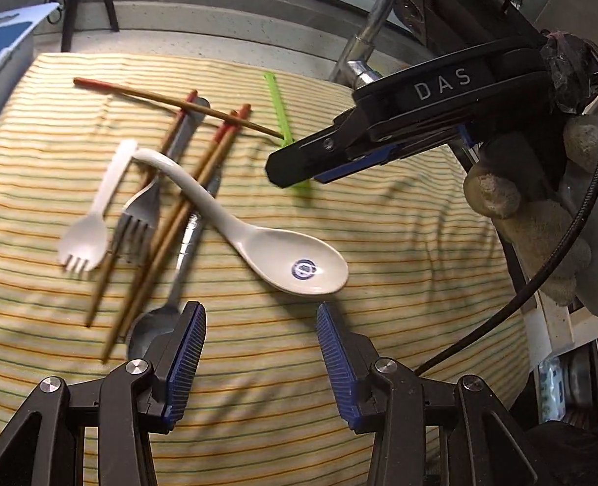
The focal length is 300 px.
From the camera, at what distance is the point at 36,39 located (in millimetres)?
247

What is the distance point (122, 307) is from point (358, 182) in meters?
0.21

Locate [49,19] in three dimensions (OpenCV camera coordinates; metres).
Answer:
(-0.346, -0.325, 0.227)

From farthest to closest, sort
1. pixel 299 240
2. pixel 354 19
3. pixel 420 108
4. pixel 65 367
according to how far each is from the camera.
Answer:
pixel 354 19 → pixel 299 240 → pixel 65 367 → pixel 420 108

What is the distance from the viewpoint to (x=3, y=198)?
12.7 centimetres

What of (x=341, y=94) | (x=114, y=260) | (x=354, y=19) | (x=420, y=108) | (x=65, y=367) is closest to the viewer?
(x=420, y=108)

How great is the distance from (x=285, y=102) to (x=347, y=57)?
0.470 feet

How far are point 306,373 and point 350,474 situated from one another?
7.4 cm

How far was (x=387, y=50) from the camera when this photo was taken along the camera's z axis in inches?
18.70

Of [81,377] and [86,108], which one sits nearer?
[81,377]

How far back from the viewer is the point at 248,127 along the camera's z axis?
233 mm

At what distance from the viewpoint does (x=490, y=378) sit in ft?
0.71

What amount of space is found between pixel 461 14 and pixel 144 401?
0.17 metres

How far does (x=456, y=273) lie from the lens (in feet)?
0.83

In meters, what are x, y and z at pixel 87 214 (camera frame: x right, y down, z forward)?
(-0.131, -0.017, 0.154)

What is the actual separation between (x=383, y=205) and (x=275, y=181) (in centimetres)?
13.8

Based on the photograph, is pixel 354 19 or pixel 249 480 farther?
pixel 354 19

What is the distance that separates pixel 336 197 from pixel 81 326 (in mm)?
199

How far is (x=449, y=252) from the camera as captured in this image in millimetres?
259

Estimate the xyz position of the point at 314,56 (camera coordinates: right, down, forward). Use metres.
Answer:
(0.036, -0.322, 0.455)

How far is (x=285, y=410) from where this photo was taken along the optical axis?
5.76 inches

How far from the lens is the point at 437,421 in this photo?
0.07 metres

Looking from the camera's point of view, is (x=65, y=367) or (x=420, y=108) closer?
(x=420, y=108)
